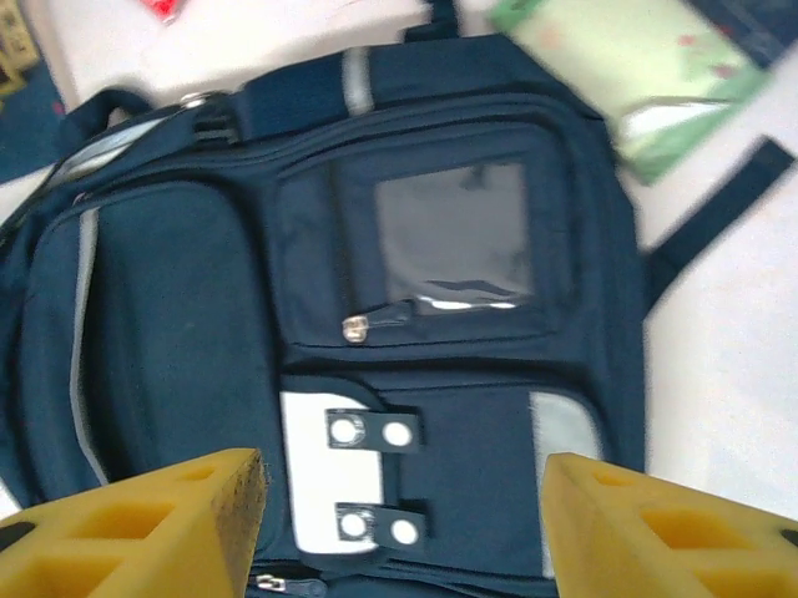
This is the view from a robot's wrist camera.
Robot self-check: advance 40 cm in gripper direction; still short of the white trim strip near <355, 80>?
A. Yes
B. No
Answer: B
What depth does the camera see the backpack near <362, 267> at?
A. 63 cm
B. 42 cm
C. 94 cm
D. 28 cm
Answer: D
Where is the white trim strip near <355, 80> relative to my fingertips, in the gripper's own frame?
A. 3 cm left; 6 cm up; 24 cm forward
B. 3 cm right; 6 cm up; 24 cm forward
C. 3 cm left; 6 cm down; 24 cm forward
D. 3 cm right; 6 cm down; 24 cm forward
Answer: A
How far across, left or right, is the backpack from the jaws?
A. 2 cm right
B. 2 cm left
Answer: B
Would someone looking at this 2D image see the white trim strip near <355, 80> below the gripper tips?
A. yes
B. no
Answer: B
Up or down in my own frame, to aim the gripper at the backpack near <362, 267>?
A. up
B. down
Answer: B
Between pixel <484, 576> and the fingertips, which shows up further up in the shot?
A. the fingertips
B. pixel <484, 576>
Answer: A
